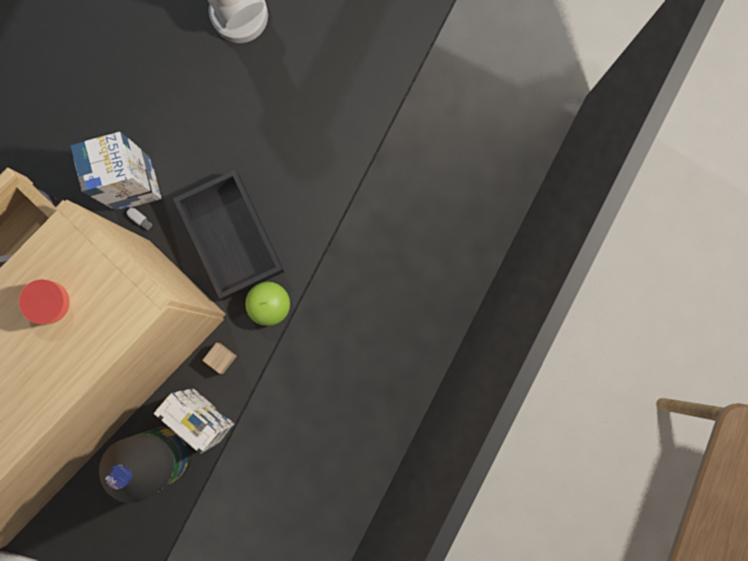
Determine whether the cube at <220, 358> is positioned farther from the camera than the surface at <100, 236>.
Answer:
Yes
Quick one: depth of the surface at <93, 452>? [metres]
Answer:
1.65 m
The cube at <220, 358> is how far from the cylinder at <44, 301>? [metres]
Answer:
0.47 m
